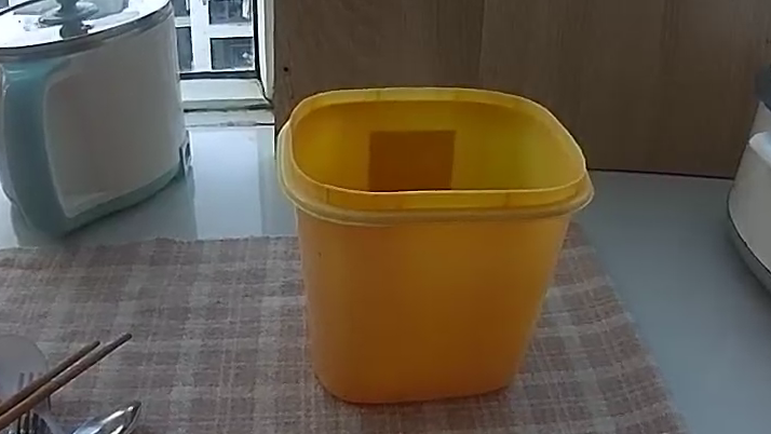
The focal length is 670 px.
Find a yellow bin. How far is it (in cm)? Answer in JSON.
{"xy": [434, 200], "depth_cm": 27.2}
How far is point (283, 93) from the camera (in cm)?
54.9
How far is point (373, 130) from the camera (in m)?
0.368
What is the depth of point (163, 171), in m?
0.520
